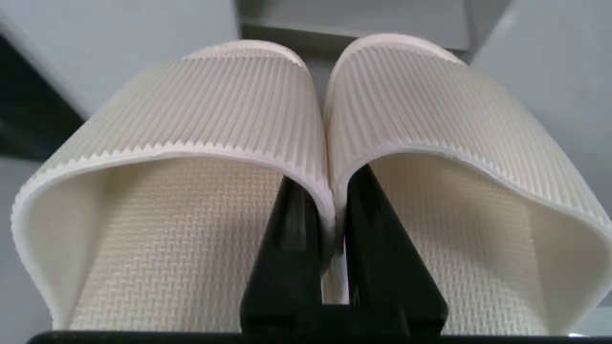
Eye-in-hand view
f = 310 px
Q: Going by depth from the camera, is the surface at 104,91 the nearer one relative to the surface at 16,153? Return a boolean.
A: True
Q: So how far away from us is the surface at 31,157 in this picture? In millimeters, please.
A: About 635 mm.
Q: I need the actual distance from the surface at 16,153 to the surface at 31,157, not the on-screen one. In millimeters, please.
A: About 29 mm.
